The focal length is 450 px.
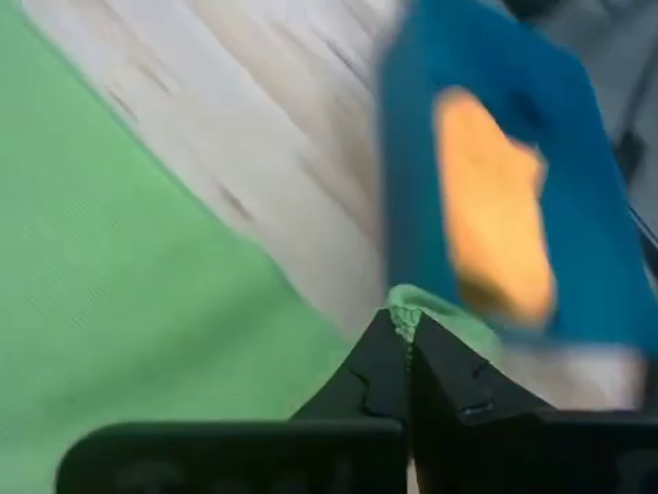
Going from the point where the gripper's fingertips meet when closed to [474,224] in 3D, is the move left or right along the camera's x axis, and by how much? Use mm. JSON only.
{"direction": "right", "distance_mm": 74}

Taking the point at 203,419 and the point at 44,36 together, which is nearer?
the point at 203,419

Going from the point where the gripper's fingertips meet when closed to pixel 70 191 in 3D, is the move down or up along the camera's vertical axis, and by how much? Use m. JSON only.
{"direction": "up", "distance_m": 0.044}

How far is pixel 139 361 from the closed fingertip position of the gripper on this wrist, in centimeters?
13.3

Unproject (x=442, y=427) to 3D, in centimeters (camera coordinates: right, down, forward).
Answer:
(1.8, 2.8, 6.8)

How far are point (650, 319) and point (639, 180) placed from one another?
104.32 inches

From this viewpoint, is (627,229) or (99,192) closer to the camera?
(99,192)

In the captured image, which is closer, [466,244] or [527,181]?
[466,244]

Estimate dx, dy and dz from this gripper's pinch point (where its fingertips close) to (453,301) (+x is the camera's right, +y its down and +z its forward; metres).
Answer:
(0.049, 0.009, 0.121)

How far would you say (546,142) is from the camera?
412 mm

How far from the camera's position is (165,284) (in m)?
0.210

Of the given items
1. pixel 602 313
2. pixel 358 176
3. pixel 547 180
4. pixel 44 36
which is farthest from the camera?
pixel 547 180

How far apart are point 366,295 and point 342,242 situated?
1.41 inches

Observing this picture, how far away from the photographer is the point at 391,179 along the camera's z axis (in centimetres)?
29.8

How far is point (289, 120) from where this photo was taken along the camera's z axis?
0.291 m

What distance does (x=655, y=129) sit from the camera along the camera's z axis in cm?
279.9

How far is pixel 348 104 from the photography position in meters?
0.320

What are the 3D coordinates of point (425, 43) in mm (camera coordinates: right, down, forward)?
(64, -134, 289)

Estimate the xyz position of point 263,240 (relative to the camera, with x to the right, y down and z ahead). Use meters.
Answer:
(-0.036, -0.003, 0.250)

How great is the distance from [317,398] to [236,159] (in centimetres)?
21.7

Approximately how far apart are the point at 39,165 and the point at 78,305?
6.9 cm

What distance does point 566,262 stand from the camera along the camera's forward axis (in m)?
0.360

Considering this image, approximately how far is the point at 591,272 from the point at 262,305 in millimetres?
273

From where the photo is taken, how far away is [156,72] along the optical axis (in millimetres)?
260

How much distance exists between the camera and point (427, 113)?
0.875ft

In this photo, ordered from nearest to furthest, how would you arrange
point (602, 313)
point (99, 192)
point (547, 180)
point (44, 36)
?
1. point (99, 192)
2. point (44, 36)
3. point (602, 313)
4. point (547, 180)

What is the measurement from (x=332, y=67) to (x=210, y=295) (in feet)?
0.646
